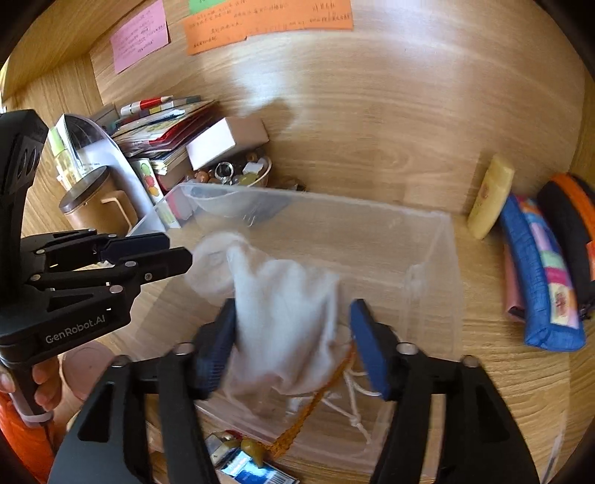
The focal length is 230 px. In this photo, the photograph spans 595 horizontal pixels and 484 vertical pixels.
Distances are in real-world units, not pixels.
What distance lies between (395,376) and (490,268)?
0.22m

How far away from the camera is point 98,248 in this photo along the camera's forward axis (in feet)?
0.39

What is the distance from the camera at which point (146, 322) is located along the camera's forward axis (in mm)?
191

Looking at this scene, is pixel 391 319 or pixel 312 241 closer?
pixel 391 319

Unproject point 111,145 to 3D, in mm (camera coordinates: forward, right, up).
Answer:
(177, -203, 114)

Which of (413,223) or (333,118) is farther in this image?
(333,118)

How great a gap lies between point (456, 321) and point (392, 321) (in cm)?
6.4

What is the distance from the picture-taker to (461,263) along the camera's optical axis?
19.8 centimetres

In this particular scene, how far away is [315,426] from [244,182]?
0.762 feet

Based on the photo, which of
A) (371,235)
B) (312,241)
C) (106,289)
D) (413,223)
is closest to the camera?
(106,289)

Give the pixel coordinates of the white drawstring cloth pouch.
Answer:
[286,317]

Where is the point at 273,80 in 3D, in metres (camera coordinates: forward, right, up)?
(0.212, -0.023, 0.192)

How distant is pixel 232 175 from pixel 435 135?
0.764 ft

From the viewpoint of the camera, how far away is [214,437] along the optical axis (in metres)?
0.11

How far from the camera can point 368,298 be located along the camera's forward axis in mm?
188

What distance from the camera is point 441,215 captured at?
0.458 feet

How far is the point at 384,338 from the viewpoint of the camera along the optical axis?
0.08 meters

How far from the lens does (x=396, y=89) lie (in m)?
0.18
